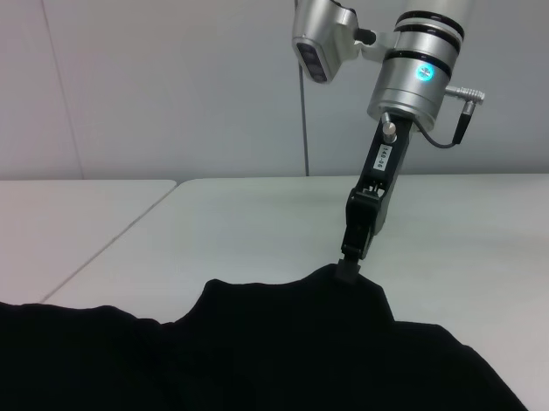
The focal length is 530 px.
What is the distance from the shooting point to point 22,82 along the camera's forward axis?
79.4 centimetres

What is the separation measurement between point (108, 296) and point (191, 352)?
14.6cm

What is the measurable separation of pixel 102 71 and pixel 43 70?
0.09 metres

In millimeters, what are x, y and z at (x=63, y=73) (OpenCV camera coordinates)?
(-306, -192, 777)

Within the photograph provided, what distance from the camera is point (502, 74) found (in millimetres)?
675

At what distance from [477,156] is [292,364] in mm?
473

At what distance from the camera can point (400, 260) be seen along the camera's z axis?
1.694 ft

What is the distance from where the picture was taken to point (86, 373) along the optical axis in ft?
1.26

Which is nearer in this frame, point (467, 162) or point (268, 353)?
point (268, 353)

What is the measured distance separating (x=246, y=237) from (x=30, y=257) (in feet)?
0.78

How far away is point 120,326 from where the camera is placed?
43.1 centimetres

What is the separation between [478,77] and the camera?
2.236ft

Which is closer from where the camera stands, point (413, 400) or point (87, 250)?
point (413, 400)

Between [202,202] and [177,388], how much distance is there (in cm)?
37.7

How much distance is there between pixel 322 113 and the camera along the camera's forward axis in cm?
73.6

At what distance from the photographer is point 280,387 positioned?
354 millimetres

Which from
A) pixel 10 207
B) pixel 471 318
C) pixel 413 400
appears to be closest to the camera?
pixel 413 400

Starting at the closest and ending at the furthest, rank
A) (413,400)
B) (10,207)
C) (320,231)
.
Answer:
(413,400)
(320,231)
(10,207)

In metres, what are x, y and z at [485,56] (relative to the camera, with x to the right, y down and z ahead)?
(0.260, -0.185, 0.669)

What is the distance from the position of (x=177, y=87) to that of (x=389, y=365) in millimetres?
524

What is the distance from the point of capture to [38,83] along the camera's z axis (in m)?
0.79

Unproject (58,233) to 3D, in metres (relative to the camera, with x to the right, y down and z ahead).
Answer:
(-0.262, 0.034, 0.646)

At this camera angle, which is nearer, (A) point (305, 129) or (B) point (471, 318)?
(B) point (471, 318)
